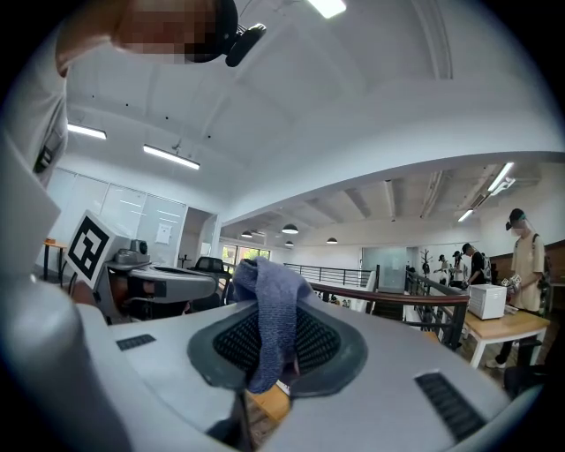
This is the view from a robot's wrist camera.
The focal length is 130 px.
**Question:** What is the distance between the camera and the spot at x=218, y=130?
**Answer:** About 229.2 centimeters

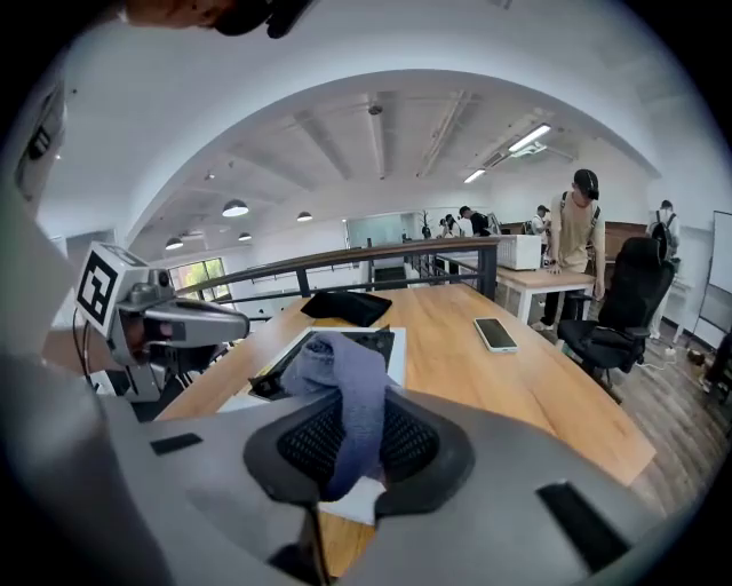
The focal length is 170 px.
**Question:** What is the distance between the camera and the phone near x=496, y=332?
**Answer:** About 40.5 centimeters

